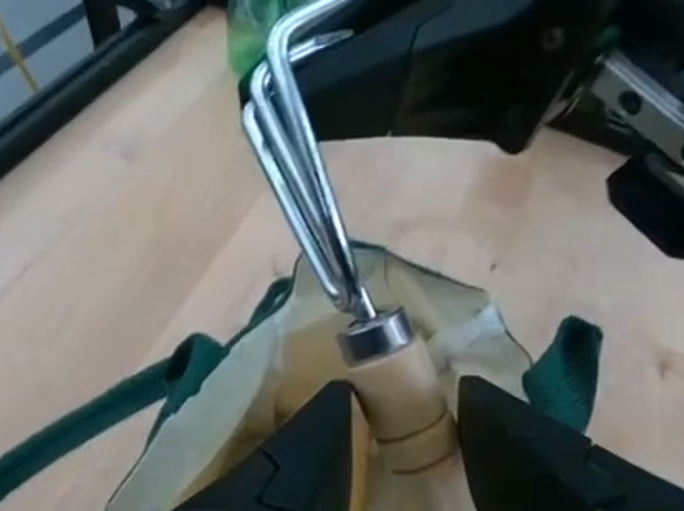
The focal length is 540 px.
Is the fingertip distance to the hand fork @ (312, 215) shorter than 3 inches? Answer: yes
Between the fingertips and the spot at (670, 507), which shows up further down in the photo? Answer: the spot at (670, 507)
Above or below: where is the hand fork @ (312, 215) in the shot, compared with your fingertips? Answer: above
